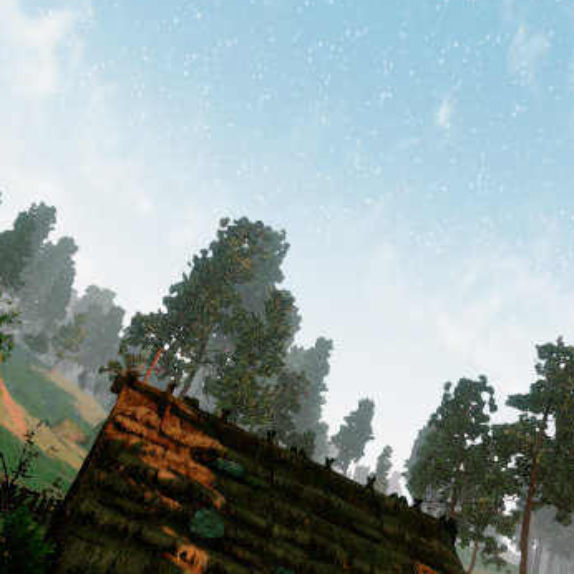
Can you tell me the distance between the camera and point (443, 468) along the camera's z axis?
200 feet

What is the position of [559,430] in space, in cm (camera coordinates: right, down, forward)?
(3038, 1647, 6232)

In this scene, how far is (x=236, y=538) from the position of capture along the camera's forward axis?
13.2 metres

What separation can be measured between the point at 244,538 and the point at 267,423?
59.0m

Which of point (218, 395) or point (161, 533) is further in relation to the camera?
point (218, 395)

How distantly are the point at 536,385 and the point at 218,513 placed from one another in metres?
63.0

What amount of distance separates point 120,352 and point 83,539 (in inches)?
2156

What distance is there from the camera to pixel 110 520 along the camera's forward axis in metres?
11.4

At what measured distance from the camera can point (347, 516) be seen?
645 inches

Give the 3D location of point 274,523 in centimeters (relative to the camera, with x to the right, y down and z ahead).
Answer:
(-39, 653, 1426)

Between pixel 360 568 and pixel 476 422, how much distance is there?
5609 centimetres

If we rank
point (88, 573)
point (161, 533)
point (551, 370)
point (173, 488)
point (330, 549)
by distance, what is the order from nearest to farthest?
point (88, 573) → point (161, 533) → point (173, 488) → point (330, 549) → point (551, 370)

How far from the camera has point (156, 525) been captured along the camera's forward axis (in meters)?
12.2

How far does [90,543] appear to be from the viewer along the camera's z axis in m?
10.8

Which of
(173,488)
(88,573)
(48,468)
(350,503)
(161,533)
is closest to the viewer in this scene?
(88,573)

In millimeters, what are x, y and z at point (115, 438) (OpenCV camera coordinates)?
(-4672, 4147, 13769)

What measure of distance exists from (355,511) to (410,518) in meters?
2.63

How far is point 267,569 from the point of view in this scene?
1286cm

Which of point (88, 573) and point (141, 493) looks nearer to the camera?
point (88, 573)

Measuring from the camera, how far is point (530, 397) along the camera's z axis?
66.1 m

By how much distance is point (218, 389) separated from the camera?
69.4m

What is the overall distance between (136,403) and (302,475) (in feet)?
19.1

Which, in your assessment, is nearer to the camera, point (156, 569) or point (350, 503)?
point (156, 569)
